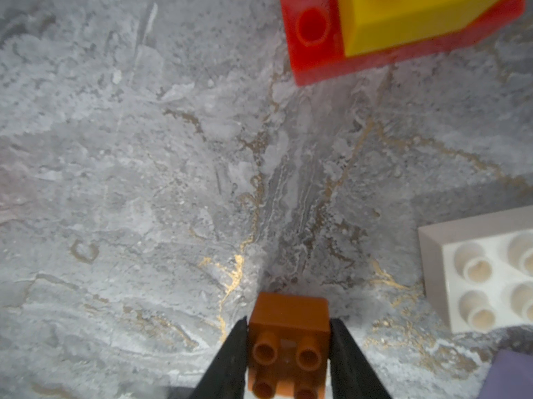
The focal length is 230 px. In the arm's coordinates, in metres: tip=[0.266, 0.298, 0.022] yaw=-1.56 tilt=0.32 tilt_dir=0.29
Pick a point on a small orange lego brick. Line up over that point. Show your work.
Small orange lego brick: at (288, 343)
Where the gripper would land: (293, 333)
Offset right in the image ≈ -0.001 m
Offset up in the image ≈ 0.002 m
Image right, in the arm's axes = (cos(yaw), sin(yaw)) = (cos(-1.56), sin(-1.56)) = (0.011, -1.000)
Image up, in the arm's axes = (-sin(yaw), cos(yaw)) = (1.000, 0.011)
Move = offset right × image right + offset up × image up = -0.001 × (0.011, -1.000) + 0.002 × (1.000, 0.011) = (0.002, 0.001) m
New position = tip + move = (0.266, 0.298) + (0.002, 0.001) = (0.268, 0.299) m
Distance to move = √(0.002² + 0.001²) = 0.002 m
Lined up to begin with (within 0.02 m)? 0.002 < 0.02, so yes
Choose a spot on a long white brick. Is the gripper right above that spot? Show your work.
Long white brick: at (529, 264)
Where the gripper would land: (293, 333)
Offset right in the image ≈ 0.075 m
Offset up in the image ≈ 0.035 m
Image right, in the arm's axes = (cos(yaw), sin(yaw)) = (cos(-1.56), sin(-1.56)) = (0.011, -1.000)
Image up, in the arm's axes = (-sin(yaw), cos(yaw)) = (1.000, 0.011)
Move = offset right × image right + offset up × image up = 0.075 × (0.011, -1.000) + 0.035 × (1.000, 0.011) = (0.036, -0.075) m
New position = tip + move = (0.266, 0.298) + (0.036, -0.075) = (0.302, 0.223) m
Distance to move = √(0.036² + (-0.075)²) = 0.083 m
Lined up (within 0.02 m)? 0.083 ≥ 0.02, so no
